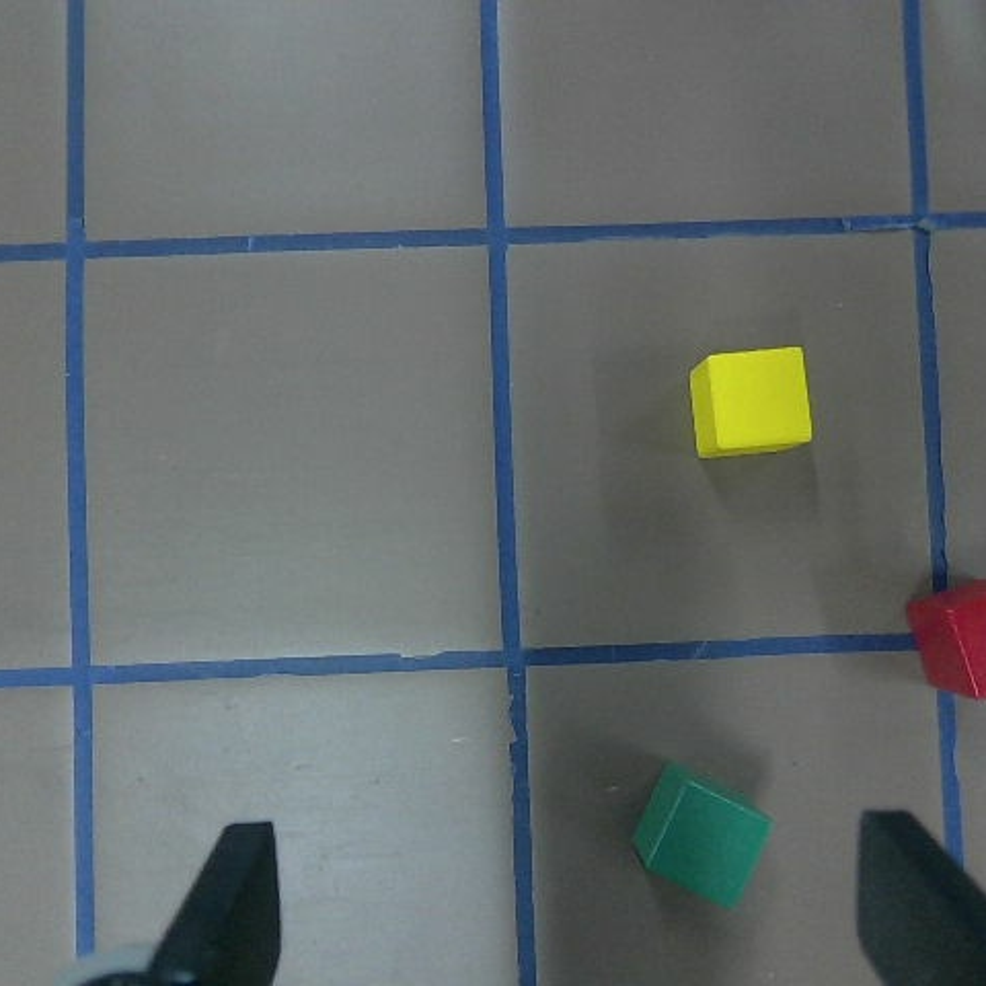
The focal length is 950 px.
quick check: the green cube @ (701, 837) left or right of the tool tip right
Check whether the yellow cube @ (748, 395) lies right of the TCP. yep
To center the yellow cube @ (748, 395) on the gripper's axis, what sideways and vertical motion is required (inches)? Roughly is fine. right by 5 in, then up by 3 in
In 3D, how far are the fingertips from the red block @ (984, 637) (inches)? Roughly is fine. about 16 in
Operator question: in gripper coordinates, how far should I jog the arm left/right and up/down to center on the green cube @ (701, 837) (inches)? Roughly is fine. right by 4 in, then down by 6 in
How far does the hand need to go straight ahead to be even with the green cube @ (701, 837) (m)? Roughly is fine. about 0.30 m
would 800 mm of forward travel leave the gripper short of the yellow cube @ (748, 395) nope
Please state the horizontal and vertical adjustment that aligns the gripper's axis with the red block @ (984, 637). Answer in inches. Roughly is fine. right by 9 in, then down by 2 in
